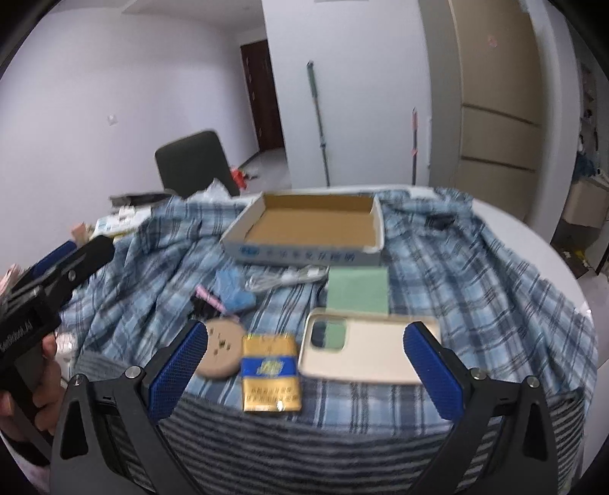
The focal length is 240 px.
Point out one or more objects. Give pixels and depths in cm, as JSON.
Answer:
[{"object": "blue soft pouch", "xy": [232, 292], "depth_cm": 27.9}, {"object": "cream phone case", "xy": [365, 348], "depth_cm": 23.0}, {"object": "blue plaid cloth", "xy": [457, 274], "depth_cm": 29.5}, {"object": "green cloth", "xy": [357, 289], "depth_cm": 25.8}, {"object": "open cardboard box", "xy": [312, 228], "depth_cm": 43.2}]

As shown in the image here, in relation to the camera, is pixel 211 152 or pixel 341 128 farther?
pixel 341 128

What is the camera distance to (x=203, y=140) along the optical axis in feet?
3.236

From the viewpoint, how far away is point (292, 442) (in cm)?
13.9

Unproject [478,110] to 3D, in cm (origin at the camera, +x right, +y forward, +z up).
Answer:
(74.8, 66.9, 59.8)

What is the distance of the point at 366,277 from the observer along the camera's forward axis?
26.2 centimetres

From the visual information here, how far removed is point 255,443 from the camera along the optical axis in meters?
0.139

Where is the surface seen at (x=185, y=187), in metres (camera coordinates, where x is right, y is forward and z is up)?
(-0.612, 1.077, 0.314)

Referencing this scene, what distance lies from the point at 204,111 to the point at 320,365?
3088 mm

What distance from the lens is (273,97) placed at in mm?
3405

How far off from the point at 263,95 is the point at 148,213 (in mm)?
3856

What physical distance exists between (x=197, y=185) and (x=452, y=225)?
3.754 ft

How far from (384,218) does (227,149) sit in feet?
10.396

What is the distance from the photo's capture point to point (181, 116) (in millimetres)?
1978

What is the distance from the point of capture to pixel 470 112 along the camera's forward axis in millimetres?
690

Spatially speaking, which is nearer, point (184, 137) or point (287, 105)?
point (184, 137)

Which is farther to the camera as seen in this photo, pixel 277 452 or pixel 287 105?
pixel 287 105

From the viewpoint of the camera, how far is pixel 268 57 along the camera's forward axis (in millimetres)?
2951
